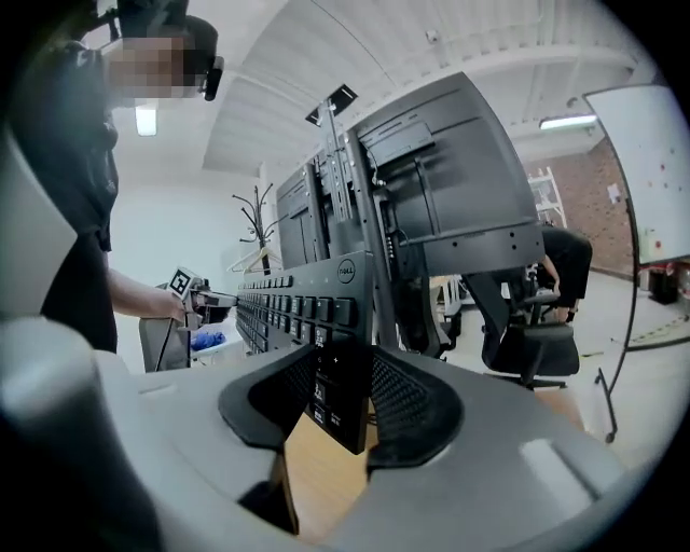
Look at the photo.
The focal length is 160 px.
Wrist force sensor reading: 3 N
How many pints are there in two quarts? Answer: Four pints
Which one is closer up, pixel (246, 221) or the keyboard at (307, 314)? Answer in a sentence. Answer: In the comparison between pixel (246, 221) and the keyboard at (307, 314), the closer to the camera is the keyboard at (307, 314).
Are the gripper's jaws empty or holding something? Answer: Holding something
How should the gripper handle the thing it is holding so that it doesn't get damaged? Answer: Grip it firmly but gently by its edge, without bending it or squeezing too hard on the keys.
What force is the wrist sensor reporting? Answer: The wrist sensor is reporting a force of 3 N.
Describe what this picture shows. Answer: A gripper holds a black Dell keyboard on its edge in a bright room, with a person in dark clothes on the left, large dark screens seen from behind, office chairs and a whiteboard.
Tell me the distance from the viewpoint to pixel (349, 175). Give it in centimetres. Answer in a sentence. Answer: Seen from the camera, pixel (349, 175) lies at a depth of 49.0 cm.
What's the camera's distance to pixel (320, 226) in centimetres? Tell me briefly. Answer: Pixel (320, 226) appears at a camera distance of 56.0 cm.
